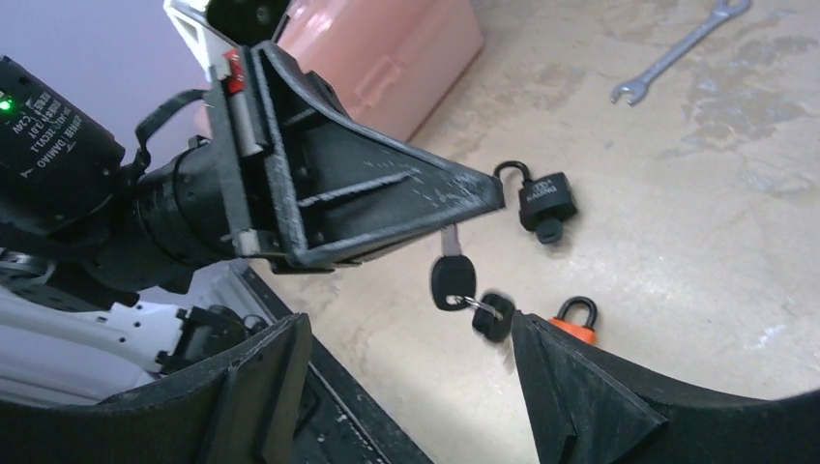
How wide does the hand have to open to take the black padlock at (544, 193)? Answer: 2.2 in
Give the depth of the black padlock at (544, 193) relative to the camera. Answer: 17.1 in
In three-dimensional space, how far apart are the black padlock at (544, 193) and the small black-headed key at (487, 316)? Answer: 5.5 in
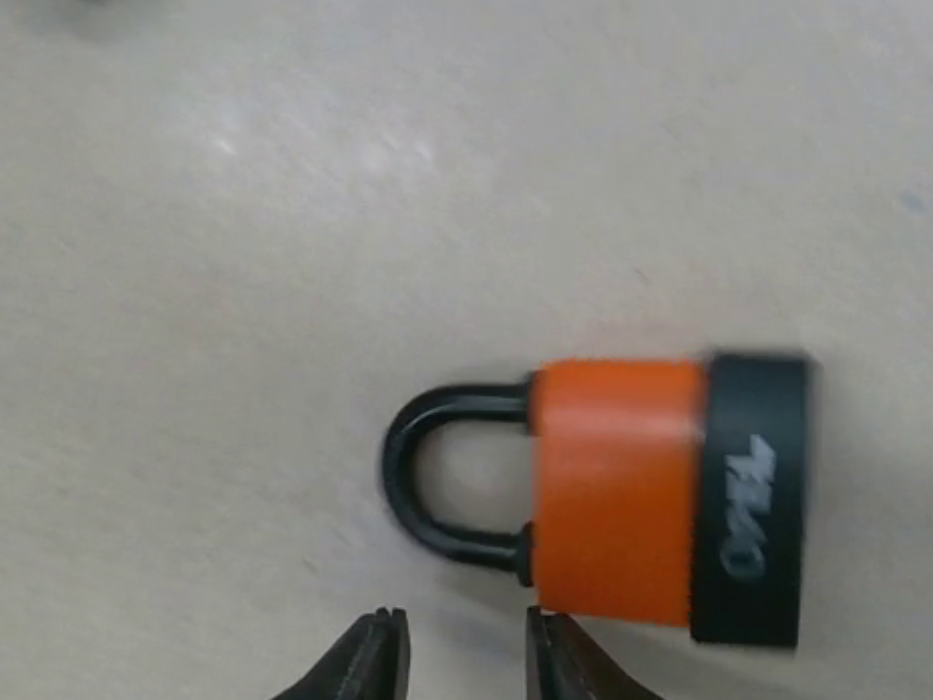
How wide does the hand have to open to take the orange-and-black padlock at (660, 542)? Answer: 1.6 in
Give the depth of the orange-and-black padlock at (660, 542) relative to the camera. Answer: 5.2 in
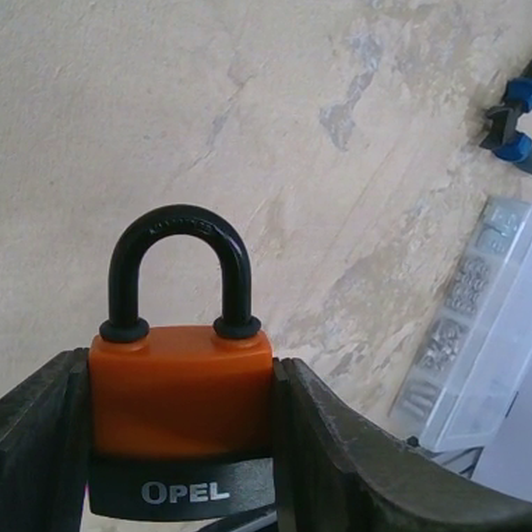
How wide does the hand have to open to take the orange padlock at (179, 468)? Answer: 1.5 in
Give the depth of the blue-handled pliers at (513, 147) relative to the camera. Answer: 16.2 in
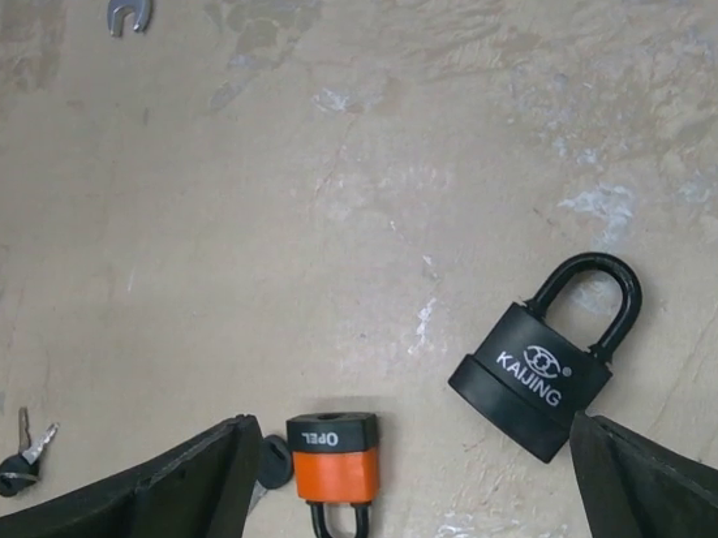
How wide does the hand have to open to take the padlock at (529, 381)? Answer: 2.0 in
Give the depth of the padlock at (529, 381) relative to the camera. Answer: 9.4 in
